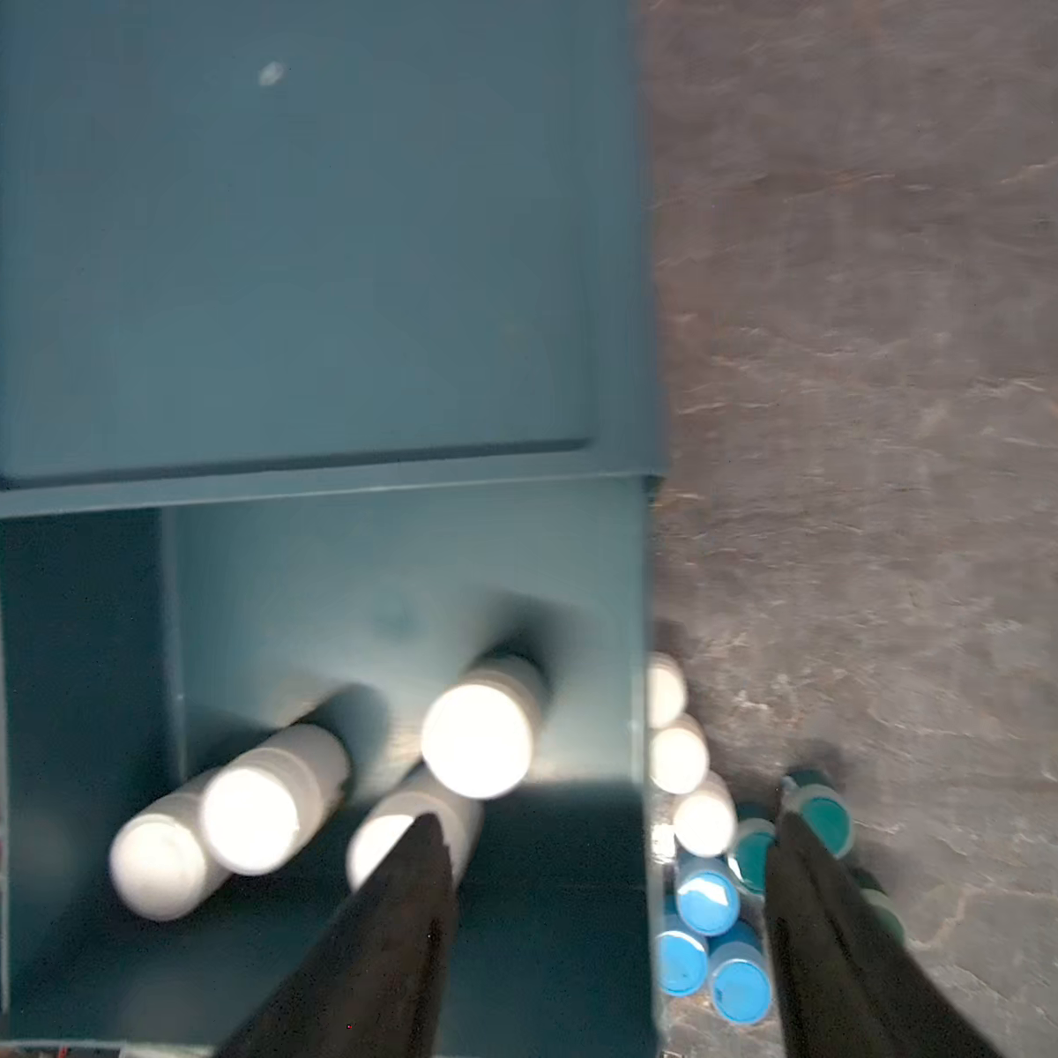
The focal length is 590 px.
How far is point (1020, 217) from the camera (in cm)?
35.2
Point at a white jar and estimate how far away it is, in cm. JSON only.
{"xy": [272, 799], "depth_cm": 18.5}
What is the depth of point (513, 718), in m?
0.18
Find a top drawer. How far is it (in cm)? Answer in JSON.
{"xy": [295, 273], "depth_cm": 14.1}
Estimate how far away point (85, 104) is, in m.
0.15
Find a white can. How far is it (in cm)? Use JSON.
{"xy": [167, 872], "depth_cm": 18.7}
